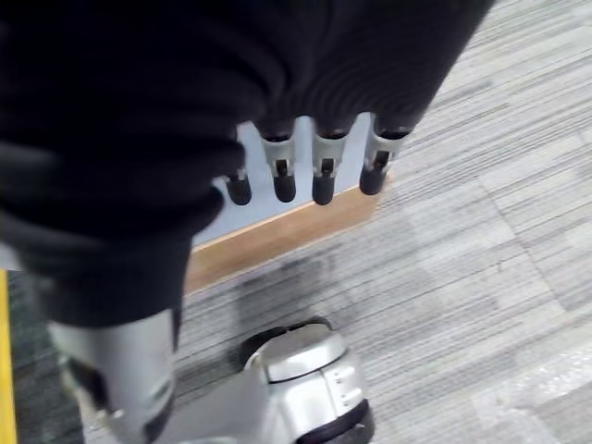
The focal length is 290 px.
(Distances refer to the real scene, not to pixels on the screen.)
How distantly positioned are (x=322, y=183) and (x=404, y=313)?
0.42 meters

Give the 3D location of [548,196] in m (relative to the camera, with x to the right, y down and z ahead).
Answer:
(0.488, -0.074, 0.529)

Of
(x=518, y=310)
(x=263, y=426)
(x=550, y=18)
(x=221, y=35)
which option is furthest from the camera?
(x=550, y=18)

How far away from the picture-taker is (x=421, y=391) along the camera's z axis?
481mm

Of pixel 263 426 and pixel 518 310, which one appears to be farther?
pixel 518 310

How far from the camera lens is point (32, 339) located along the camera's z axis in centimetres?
56.2

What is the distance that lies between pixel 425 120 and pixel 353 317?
16.72 inches

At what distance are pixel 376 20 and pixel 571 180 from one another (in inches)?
27.43

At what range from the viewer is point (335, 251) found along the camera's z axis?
556mm

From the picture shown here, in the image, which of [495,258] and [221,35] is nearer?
[221,35]

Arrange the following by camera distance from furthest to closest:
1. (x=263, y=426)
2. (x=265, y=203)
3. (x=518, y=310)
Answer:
(x=518, y=310)
(x=265, y=203)
(x=263, y=426)

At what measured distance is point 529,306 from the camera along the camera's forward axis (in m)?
0.49

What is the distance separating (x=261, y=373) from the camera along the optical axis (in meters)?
0.26

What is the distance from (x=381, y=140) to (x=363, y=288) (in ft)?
1.48

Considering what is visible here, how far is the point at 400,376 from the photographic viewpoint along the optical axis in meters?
0.49

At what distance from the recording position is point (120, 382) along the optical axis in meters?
0.07

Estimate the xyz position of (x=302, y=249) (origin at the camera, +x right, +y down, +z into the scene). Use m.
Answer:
(0.039, 0.025, 0.565)

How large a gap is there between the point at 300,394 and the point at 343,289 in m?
0.30

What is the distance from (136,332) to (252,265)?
0.50 metres

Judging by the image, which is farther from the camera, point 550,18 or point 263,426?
point 550,18

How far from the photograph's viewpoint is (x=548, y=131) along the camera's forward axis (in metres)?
0.56

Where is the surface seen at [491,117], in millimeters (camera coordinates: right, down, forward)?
(419, -238, 580)

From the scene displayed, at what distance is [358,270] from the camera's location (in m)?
0.54
